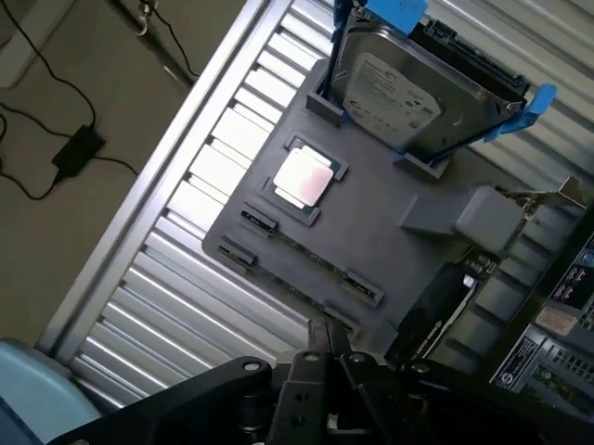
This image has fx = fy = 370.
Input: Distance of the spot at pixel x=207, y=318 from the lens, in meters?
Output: 0.344 m
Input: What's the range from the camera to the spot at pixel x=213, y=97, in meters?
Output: 0.339 m
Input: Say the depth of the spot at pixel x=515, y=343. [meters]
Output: 0.322 m
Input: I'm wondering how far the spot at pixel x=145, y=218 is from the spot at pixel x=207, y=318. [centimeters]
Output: 11.1 cm
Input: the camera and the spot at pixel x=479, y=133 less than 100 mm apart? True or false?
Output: False
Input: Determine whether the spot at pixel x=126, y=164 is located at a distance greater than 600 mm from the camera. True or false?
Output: True
